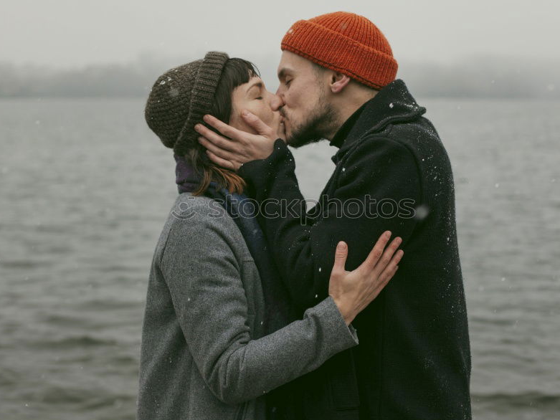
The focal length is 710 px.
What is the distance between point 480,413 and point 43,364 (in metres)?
5.50

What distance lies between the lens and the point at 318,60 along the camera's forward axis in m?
3.22

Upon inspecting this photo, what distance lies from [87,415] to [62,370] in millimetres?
1489

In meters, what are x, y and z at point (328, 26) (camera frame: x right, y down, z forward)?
(0.22, -0.84, 3.22)

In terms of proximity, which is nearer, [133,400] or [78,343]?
[133,400]

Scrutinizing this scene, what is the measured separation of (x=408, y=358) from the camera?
2.75 m

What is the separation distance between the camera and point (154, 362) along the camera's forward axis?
2828 millimetres

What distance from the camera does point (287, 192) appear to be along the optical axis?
2.87m

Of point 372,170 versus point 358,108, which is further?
point 358,108

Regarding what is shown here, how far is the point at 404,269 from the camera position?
2806 millimetres

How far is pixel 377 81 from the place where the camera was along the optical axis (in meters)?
3.22

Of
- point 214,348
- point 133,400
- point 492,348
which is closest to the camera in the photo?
point 214,348

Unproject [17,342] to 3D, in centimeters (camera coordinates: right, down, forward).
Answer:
(-373, 188, 1010)

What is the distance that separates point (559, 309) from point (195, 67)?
34.2 feet

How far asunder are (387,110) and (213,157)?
2.51ft

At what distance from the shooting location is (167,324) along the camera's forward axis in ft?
9.26

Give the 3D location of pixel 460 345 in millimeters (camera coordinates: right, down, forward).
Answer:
(741, 557, 2881)

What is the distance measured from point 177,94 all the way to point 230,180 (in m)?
0.42

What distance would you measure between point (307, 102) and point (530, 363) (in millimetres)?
7172

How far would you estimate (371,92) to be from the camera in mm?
3252

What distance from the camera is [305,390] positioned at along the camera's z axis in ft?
9.22

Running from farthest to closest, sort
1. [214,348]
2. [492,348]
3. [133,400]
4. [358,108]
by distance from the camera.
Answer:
[492,348] → [133,400] → [358,108] → [214,348]

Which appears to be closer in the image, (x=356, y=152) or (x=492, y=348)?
(x=356, y=152)
